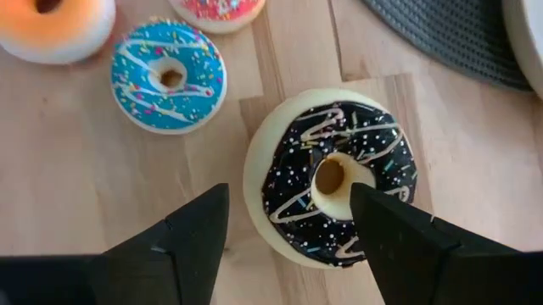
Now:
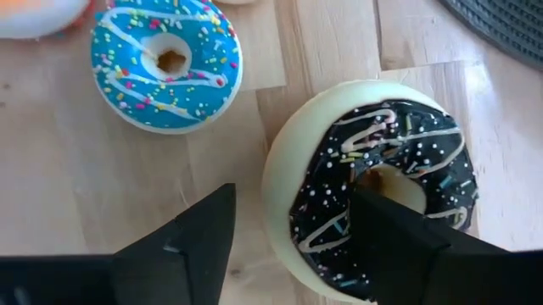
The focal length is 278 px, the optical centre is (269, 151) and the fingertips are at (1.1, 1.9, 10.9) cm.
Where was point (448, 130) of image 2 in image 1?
[387, 124]
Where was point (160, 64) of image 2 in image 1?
[163, 81]
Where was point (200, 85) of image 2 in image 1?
[193, 96]
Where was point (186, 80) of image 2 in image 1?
[182, 92]
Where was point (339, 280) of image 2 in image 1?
[306, 247]
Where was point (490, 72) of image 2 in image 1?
[435, 82]
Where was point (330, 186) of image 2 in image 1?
[293, 168]
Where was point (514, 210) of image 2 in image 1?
[465, 197]
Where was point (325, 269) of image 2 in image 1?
[292, 237]
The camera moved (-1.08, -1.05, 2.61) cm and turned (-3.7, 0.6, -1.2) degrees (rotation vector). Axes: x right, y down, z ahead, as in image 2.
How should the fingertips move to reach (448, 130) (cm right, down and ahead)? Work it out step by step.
In image 1: (387, 124)
Lens distortion: small
Corrected for the turn = (387, 124) rotated by (3.7, -0.6, 1.2) degrees = (385, 108)
Disparity in x = 385 - 448 = -63 px
Pixels from centre = 385 - 269 = 116 px
Depth = (focal length · move right - pixels from centre · move ahead) / disparity = (278 · (-1.08) - 116 · 2.61) / (-63) = (-300.24 - 302.76) / (-63) = -603 / (-63) = 9.6 cm
Right of the camera = (x - centre x) · depth / focal length = (448 - 269) · 9.6 / 278 = 6.2 cm
Down from the camera = (y - centre y) · depth / focal length = (130 - 151) · 9.6 / 278 = -0.7 cm
Offset = (right, down, depth) - fingertips = (6.2, -0.7, 9.6) - (1.1, 1.9, 10.9) = (5.1, -2.6, -1.3) cm
Between the fingers? no
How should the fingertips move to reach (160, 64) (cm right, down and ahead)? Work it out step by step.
In image 1: (163, 81)
Lens distortion: small
Corrected for the turn = (163, 81) rotated by (3.7, -0.6, 1.2) degrees = (159, 59)
Disparity in y = 59 - 64 = -5 px, too small to triangulate
Estimated depth ≈ 9.4 cm
Right of the camera = (x - centre x) · depth / focal length = (160 - 269) · 9.4 / 278 = -3.7 cm
Down from the camera = (y - centre y) · depth / focal length = (64 - 151) · 9.4 / 278 = -2.9 cm
Offset = (right, down, depth) - fingertips = (-3.7, -2.9, 9.4) - (1.1, 1.9, 10.9) = (-4.8, -4.8, -1.5) cm
Between the fingers? no
